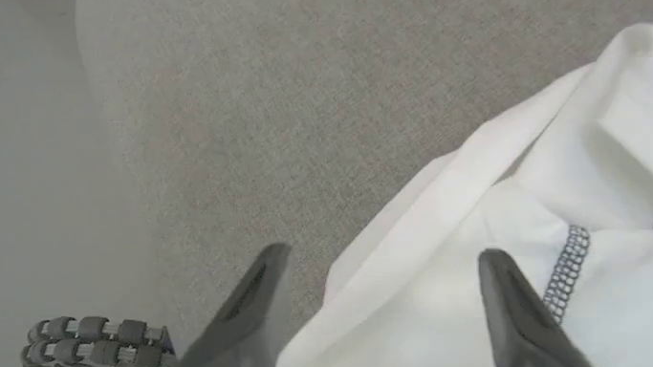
pixel column 189, row 189 depth (centimeters): 23
pixel column 561, row 180-pixel column 395, row 71 closer to camera: pixel column 561, row 180
sensor-to-pixel column 371, row 80 distance (centimeters): 21
